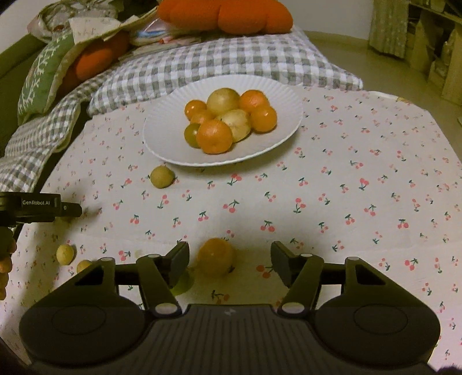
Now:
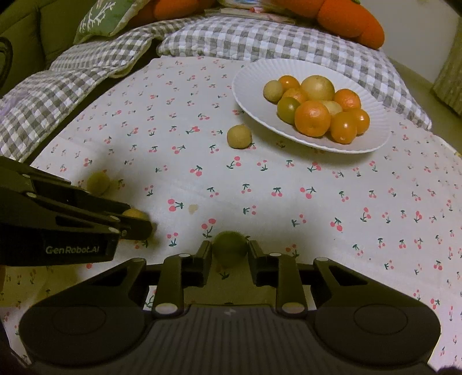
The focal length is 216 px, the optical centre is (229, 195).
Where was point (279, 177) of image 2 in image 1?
[203, 201]
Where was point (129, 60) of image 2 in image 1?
[65, 132]
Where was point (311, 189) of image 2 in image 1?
[234, 203]
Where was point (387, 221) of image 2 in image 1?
[326, 202]
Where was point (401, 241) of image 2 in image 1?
[348, 216]
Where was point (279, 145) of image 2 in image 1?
[199, 170]
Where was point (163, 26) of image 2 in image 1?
[87, 86]
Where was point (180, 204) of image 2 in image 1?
[128, 252]
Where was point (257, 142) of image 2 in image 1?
[179, 174]
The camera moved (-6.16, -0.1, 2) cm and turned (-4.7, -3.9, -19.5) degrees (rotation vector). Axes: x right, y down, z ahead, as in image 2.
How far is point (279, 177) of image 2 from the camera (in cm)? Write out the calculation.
In image 1: (203, 201)
Lens distortion: small
With the camera's turn undone = (203, 201) rotated by (4.7, 3.9, 19.5) degrees = (220, 177)
Parallax in x = 220 - 279 = -59 px
Pixels from centre = 220 - 229 = -9 px
Depth = (focal length · move right - pixels from centre · move ahead) / parallax = (216 · (-6.16) - (-9) · 2) / (-59) = (-1330.56 - (-18)) / (-59) = -1312.56 / (-59) = 22.2 cm
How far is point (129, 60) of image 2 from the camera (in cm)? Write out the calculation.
In image 1: (65, 132)
Lens distortion: too large to triangulate
Estimated depth ≈ 35.6 cm
